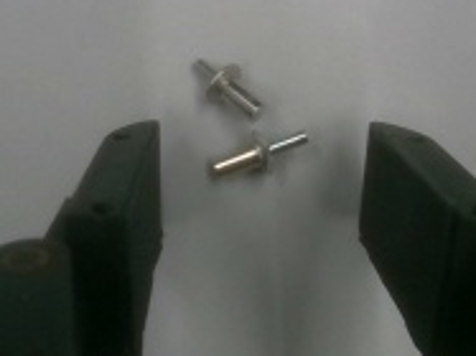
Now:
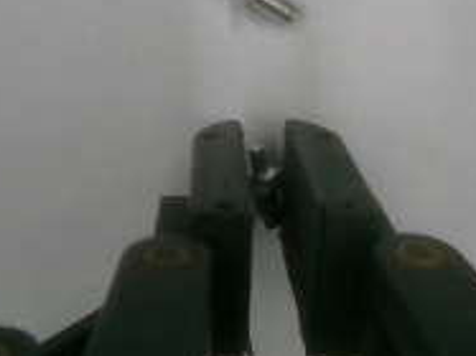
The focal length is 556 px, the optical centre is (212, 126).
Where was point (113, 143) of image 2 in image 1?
[76, 91]
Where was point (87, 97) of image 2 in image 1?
[48, 44]
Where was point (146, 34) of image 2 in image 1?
out of view
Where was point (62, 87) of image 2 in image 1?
[21, 34]
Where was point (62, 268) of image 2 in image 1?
[23, 227]
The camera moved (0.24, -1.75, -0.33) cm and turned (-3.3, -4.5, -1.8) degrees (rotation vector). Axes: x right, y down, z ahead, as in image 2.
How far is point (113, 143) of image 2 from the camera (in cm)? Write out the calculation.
Same point in image 1: (76, 91)
Lens distortion: small
With the camera's turn undone = (76, 91) rotated by (3.3, 4.5, 1.8) degrees = (123, 56)
Disparity in y = 56 - 143 = -87 px
Pixels from centre = 56 - 126 = -70 px
Depth = (focal length × move down - pixels from centre × move ahead) / disparity = (556 × (-1.75) - (-70) × (-0.33)) / (-87) = (-973 - 23.1) / (-87) = -996.1 / (-87) = 11.4 cm
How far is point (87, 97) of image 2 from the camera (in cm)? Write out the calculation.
Same point in image 1: (48, 44)
Lens distortion: small
With the camera's turn undone = (48, 44) rotated by (3.3, 4.5, 1.8) degrees = (96, 8)
Disparity in y = 8 - 97 = -89 px
Pixels from centre = 8 - 126 = -118 px
Depth = (focal length × move down - pixels from centre × move ahead) / disparity = (556 × (-1.75) - (-118) × (-0.33)) / (-89) = (-973 - 38.94) / (-89) = -1011.94 / (-89) = 11.4 cm
